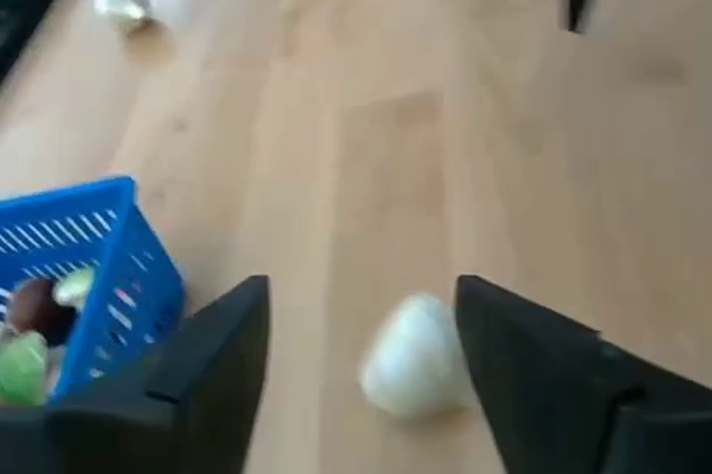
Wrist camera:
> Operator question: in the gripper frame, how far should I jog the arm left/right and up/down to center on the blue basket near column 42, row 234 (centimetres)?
Left 12.9 centimetres; down 2.4 centimetres
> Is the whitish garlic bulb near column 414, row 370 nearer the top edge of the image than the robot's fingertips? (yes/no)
No
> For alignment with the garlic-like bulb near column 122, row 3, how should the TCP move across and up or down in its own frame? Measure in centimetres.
Left 15.4 centimetres; up 7.6 centimetres
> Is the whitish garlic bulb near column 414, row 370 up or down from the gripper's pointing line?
Down
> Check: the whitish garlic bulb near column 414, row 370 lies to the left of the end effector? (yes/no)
No
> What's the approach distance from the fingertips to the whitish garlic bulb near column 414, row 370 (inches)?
Approx. 0.8 inches
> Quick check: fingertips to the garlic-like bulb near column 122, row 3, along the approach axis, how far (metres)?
Approx. 0.292 metres
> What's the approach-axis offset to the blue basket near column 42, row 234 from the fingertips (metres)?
Approx. 0.101 metres
